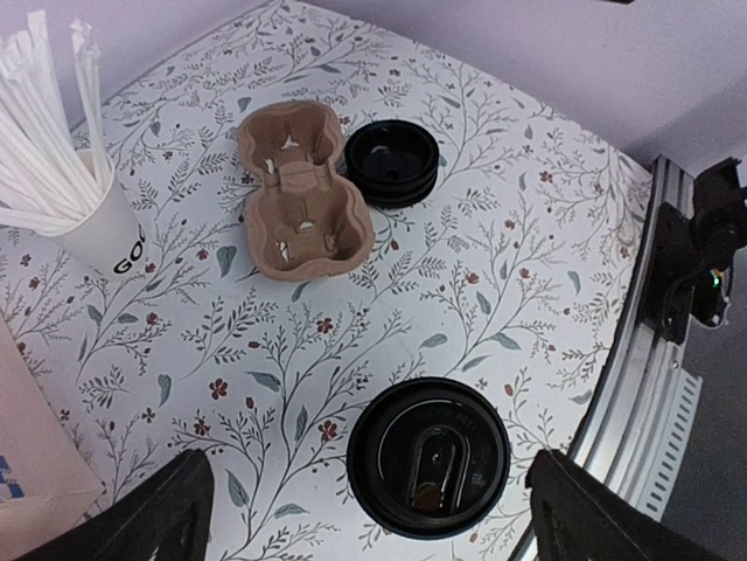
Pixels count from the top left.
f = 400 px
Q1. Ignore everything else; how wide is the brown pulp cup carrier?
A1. ~91 mm.

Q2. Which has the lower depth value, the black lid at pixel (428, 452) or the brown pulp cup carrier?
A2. The black lid.

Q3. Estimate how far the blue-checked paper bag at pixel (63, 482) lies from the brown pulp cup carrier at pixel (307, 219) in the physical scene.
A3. ~340 mm.

